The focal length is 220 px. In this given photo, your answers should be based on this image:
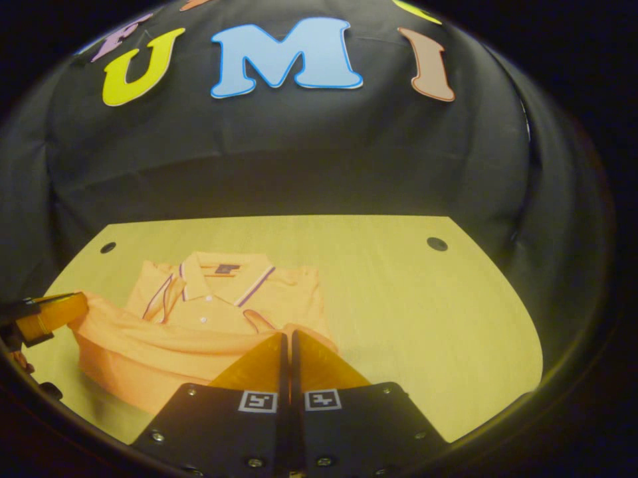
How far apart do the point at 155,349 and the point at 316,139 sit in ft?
1.74

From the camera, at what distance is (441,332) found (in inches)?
9.79

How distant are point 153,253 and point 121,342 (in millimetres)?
255

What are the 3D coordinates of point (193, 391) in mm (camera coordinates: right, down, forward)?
(-48, 71, 53)

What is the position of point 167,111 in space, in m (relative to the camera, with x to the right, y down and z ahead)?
(-0.356, -0.371, 0.336)

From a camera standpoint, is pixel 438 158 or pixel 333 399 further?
pixel 438 158

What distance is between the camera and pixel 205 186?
466 millimetres

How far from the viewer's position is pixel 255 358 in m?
0.10

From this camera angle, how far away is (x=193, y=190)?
0.47 metres

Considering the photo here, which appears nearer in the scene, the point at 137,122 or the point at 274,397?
the point at 274,397

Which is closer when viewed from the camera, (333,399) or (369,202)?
(333,399)

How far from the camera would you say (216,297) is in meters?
0.28

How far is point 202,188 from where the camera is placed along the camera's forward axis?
466 mm

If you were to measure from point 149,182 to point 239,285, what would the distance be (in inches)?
17.29

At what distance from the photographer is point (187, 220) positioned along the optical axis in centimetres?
47.7

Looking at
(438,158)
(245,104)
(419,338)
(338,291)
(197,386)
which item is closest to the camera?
(197,386)

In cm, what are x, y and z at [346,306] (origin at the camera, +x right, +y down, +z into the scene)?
(4.2, 11.0, 29.4)

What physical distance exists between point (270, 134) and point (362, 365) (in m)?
0.52

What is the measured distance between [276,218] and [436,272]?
0.38 m

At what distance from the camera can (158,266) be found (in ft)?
1.01

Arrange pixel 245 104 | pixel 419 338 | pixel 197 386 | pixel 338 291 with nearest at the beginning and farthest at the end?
pixel 197 386
pixel 419 338
pixel 338 291
pixel 245 104

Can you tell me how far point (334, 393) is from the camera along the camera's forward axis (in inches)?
2.61

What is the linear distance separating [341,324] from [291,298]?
0.09m
